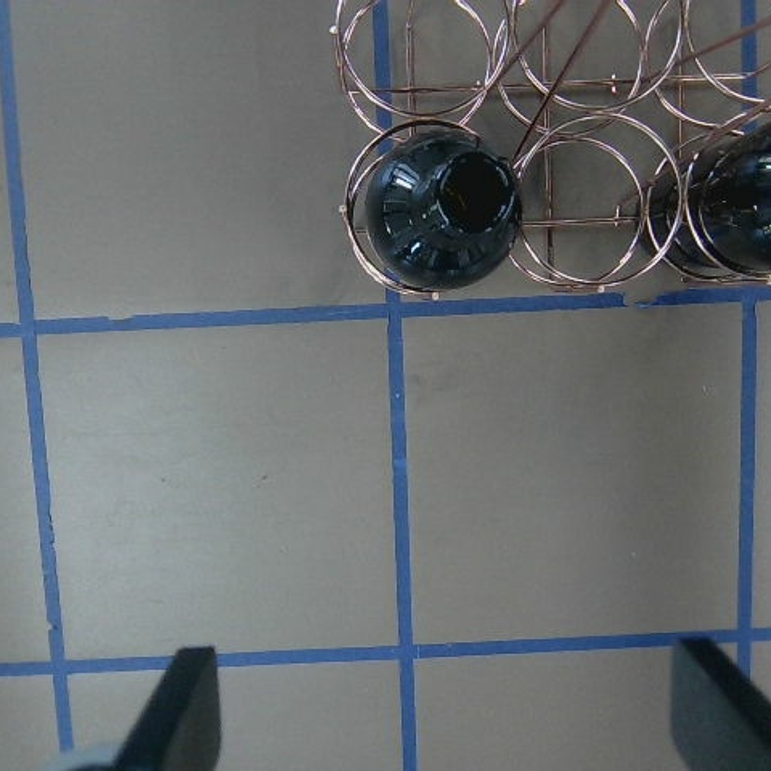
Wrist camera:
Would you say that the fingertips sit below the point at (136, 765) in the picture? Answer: No.
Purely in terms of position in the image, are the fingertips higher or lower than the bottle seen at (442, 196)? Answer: The fingertips are lower in the image.
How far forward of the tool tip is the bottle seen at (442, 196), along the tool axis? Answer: For the fingertips to be even with the bottle seen at (442, 196), the arm must advance 3.4 inches.
